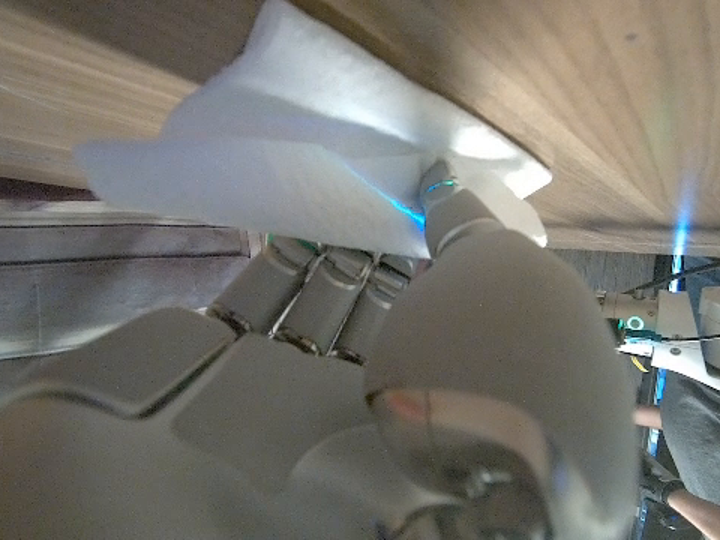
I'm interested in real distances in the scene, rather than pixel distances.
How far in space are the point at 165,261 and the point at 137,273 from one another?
1.72 inches

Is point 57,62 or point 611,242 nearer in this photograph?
point 57,62

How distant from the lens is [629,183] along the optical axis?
17.3 centimetres

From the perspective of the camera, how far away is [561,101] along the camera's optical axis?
0.323 feet

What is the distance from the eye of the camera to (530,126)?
0.393 feet

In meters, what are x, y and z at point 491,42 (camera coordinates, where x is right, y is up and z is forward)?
(0.032, 0.050, 0.078)

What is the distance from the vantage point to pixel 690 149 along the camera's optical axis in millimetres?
118

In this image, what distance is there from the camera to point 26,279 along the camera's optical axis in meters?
0.550

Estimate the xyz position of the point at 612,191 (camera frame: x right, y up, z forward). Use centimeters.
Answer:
(16.0, 4.6, 19.3)

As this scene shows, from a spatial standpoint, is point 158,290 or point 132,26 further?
point 158,290

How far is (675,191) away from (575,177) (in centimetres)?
6.5

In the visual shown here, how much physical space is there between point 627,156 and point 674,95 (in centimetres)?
5.7

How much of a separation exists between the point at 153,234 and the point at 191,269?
7.6cm

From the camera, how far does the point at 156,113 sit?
16.6 cm

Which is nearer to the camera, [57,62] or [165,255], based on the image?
[57,62]

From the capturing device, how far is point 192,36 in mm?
98

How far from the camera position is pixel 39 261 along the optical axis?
1.825 feet

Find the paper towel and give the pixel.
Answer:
(294, 158)
